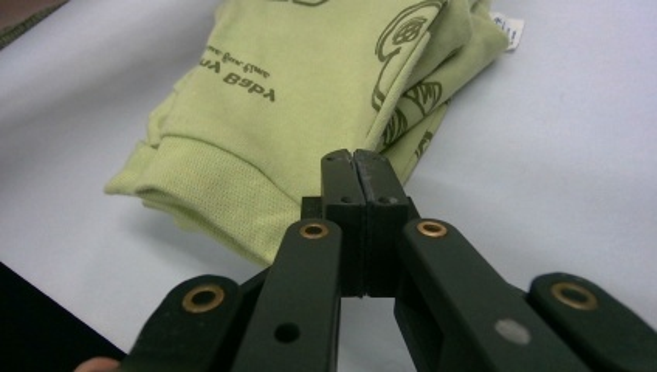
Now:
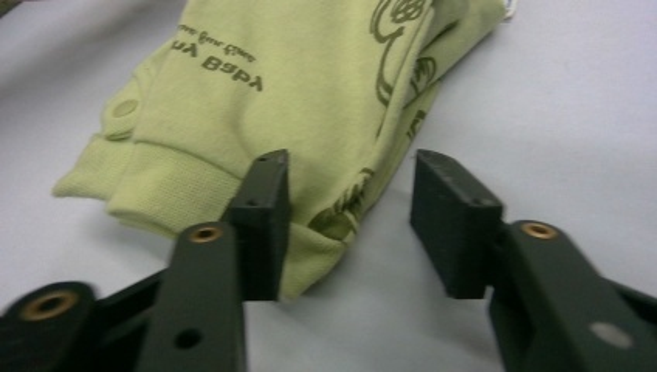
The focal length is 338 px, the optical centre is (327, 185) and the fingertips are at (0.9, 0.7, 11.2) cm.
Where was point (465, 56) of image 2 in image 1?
[469, 83]
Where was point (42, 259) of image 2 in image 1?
[88, 249]
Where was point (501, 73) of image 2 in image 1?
[502, 100]
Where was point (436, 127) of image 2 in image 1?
[441, 148]
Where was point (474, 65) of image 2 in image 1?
[478, 92]
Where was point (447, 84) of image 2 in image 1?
[452, 108]
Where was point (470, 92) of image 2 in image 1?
[473, 117]
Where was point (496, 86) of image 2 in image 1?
[497, 112]
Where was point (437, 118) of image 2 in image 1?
[443, 140]
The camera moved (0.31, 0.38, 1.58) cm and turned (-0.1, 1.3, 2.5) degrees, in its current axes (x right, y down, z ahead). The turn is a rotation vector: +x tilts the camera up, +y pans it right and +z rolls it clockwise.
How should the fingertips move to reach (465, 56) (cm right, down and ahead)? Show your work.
Match in image 1: (469, 83)
Lens distortion: small
Corrected for the turn = (469, 83) rotated by (0.1, -1.3, -2.5) degrees = (456, 77)
Disparity in y = 77 - 56 = 21 px
Pixels from centre = 77 - 185 = -108 px
Depth = (focal length * move down - pixels from centre * move ahead) / disparity = (338 * 0.38 - (-108) * 1.58) / 21 = (128.44 - (-170.64)) / 21 = 299.08 / 21 = 14.2 cm
Right of the camera = (x - centre x) * depth / focal length = (465 - 327) * 14.2 / 338 = 5.8 cm
Down from the camera = (y - centre y) * depth / focal length = (56 - 185) * 14.2 / 338 = -5.4 cm
Offset = (right, down, depth) - fingertips = (5.8, -5.4, 14.2) - (0.9, 0.7, 11.2) = (4.9, -6.1, 3.0) cm
Between the fingers? no
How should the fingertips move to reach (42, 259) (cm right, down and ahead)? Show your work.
Match in image 1: (88, 249)
Lens distortion: small
Corrected for the turn = (88, 249) rotated by (0.1, -1.3, -2.5) degrees = (79, 260)
Disparity in x = 79 - 42 = 37 px
Pixels from centre = 79 - 327 = -248 px
Depth = (focal length * move right - pixels from centre * move ahead) / disparity = (338 * 0.31 - (-248) * 1.58) / 37 = (104.78 - (-391.84)) / 37 = 496.62 / 37 = 13.4 cm
Right of the camera = (x - centre x) * depth / focal length = (42 - 327) * 13.4 / 338 = -11.3 cm
Down from the camera = (y - centre y) * depth / focal length = (259 - 185) * 13.4 / 338 = 2.9 cm
Offset = (right, down, depth) - fingertips = (-11.3, 2.9, 13.4) - (0.9, 0.7, 11.2) = (-12.2, 2.2, 2.2) cm
Between the fingers? no
